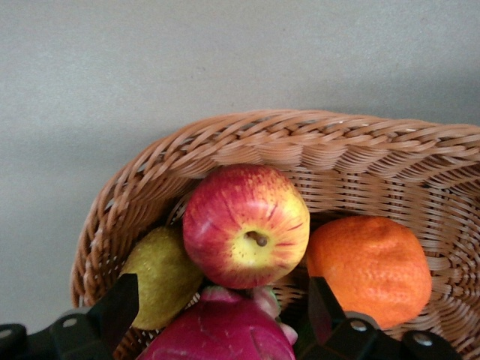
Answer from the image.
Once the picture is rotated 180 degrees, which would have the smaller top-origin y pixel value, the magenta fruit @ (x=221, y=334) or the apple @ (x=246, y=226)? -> the magenta fruit
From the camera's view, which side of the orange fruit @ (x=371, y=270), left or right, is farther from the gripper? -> right
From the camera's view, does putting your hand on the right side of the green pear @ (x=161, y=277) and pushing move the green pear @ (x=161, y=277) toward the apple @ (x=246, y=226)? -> no
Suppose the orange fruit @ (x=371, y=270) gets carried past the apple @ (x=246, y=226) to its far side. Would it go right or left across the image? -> left
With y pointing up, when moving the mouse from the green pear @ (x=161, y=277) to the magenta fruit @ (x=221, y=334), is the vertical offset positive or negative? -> negative
